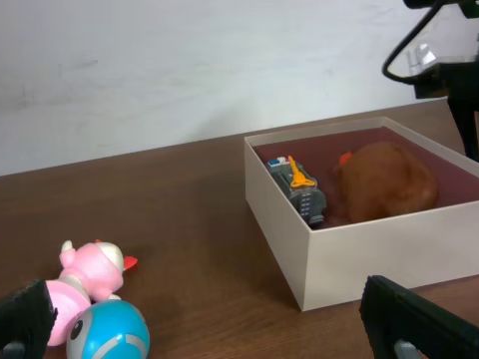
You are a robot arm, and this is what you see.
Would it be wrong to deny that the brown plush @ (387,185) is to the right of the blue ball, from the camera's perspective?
yes
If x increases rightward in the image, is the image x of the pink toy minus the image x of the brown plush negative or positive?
negative
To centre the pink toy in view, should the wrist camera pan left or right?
left
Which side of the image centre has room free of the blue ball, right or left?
right
